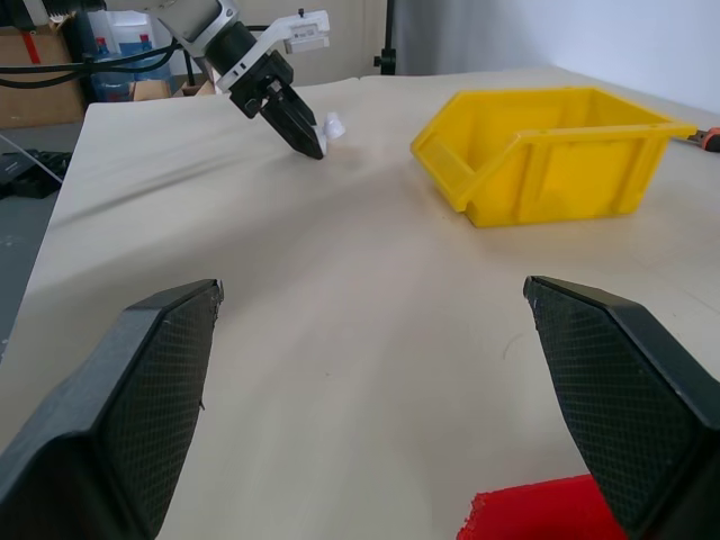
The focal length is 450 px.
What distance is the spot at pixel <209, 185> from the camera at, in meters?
The depth is 0.44 meters.
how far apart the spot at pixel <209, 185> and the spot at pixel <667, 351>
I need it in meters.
It's about 0.43 meters.
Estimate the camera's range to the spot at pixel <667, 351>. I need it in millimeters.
It's roughly 65 millimeters from the lens.
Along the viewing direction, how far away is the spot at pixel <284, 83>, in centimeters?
I'd estimate 42 centimeters.
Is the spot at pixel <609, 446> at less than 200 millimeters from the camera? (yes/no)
yes
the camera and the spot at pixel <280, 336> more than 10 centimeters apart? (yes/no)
yes
